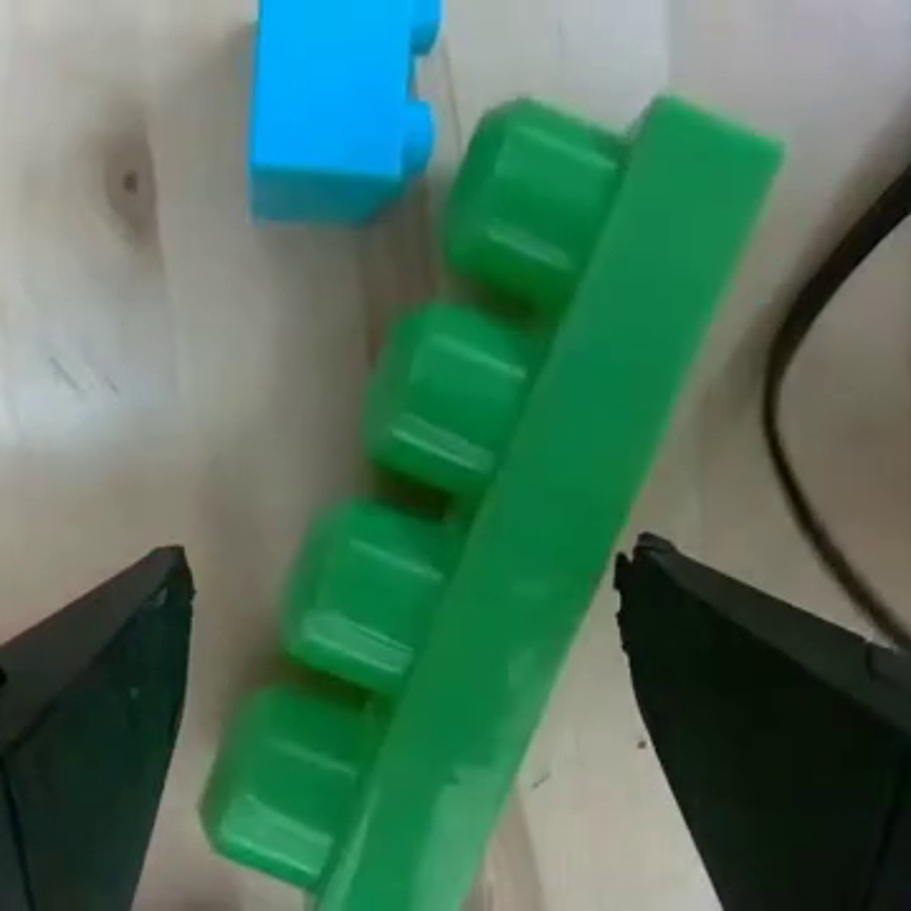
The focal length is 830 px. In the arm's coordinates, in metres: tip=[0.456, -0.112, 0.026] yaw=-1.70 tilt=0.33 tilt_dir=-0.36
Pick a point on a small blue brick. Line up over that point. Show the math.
Small blue brick: at (335, 115)
Spot straight below the gripper: (420, 588)
Offset right in the image: about -0.012 m
Offset up in the image: about 0.060 m
Image right, in the arm's axes = (cos(yaw), sin(yaw)) = (cos(-1.70), sin(-1.70)) = (-0.129, -0.992)
Image up, in the arm's axes = (-sin(yaw), cos(yaw)) = (0.992, -0.129)
Move = offset right * image right + offset up * image up = -0.012 * (-0.129, -0.992) + 0.060 * (0.992, -0.129) = (0.061, 0.004) m
Target = tip + move = (0.456, -0.112) + (0.061, 0.004) = (0.517, -0.108) m
Length of the move = sqrt(0.061^2 + 0.004^2) = 0.061 m
Lined up already (within 0.02 m)? 0.061 >= 0.02, so no
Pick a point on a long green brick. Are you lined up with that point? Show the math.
Long green brick: at (499, 482)
Spot straight below the gripper: (420, 588)
Offset right in the image: about 0.010 m
Offset up in the image: about 0.014 m
Image right, in the arm's axes = (cos(yaw), sin(yaw)) = (cos(-1.70), sin(-1.70)) = (-0.129, -0.992)
Image up, in the arm's axes = (-sin(yaw), cos(yaw)) = (0.992, -0.129)
Move = offset right * image right + offset up * image up = 0.010 * (-0.129, -0.992) + 0.014 * (0.992, -0.129) = (0.013, -0.012) m
Target = tip + move = (0.456, -0.112) + (0.013, -0.012) = (0.469, -0.124) m
Length of the move = sqrt(0.013^2 + (-0.012)^2) = 0.018 m
Lined up (within 0.02 m)? 0.018 < 0.02, so yes
